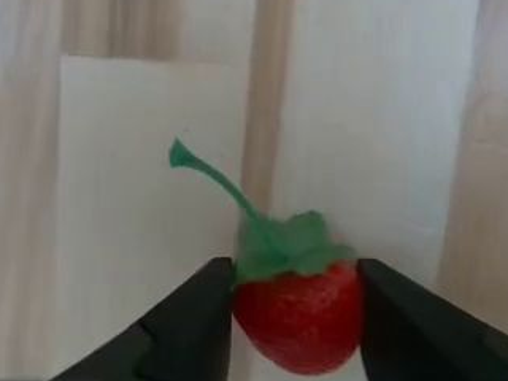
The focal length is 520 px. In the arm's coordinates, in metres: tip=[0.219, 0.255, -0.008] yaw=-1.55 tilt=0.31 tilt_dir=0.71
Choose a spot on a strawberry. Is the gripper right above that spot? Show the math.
Strawberry: at (297, 302)
Going straight down, the gripper lands at: (296, 280)
Gap right in the image ≈ 0.001 m
Gap up in the image ≈ -0.002 m
Image right, in the arm's axes = (cos(yaw), sin(yaw)) = (cos(-1.55), sin(-1.55)) = (0.021, -1.000)
Image up, in the arm's axes = (-sin(yaw), cos(yaw)) = (1.000, 0.021)
Move = gap right · image right + gap up · image up = 0.001 · (0.021, -1.000) + (-0.002) · (1.000, 0.021) = (-0.002, -0.001) m
Goal = tip + move = (0.219, 0.255) + (-0.002, -0.001) = (0.217, 0.254) m
Length of the move = √((-0.002)² + (-0.001)²) = 0.002 m
Lined up (within 0.02 m)? 0.002 < 0.02, so yes
